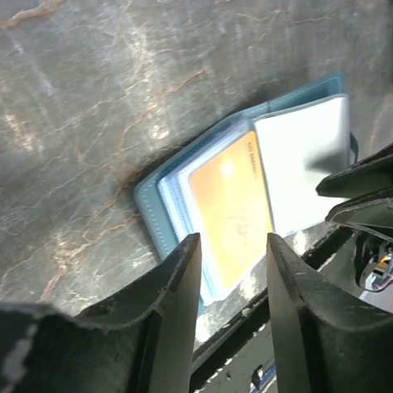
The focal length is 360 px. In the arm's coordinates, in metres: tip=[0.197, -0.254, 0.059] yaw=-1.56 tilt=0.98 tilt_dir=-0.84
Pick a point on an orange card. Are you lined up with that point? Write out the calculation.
Orange card: pixel (229, 205)
Spot straight below the gripper: (169, 218)
Offset right in the image ≈ 0.041 m
Offset up in the image ≈ -0.002 m
Image right, in the arm's axes = (cos(yaw), sin(yaw)) = (cos(-1.56), sin(-1.56)) = (0.011, -1.000)
Image up, in the arm's axes = (-sin(yaw), cos(yaw)) = (1.000, 0.011)
Move = offset right × image right + offset up × image up = 0.041 × (0.011, -1.000) + (-0.002) × (1.000, 0.011) = (-0.002, -0.041) m
Target = tip + move = (0.197, -0.254) + (-0.002, -0.041) = (0.195, -0.295) m
Length of the move = √((-0.002)² + (-0.041)²) = 0.041 m
Lined up (within 0.02 m)? 0.041 ≥ 0.02, so no
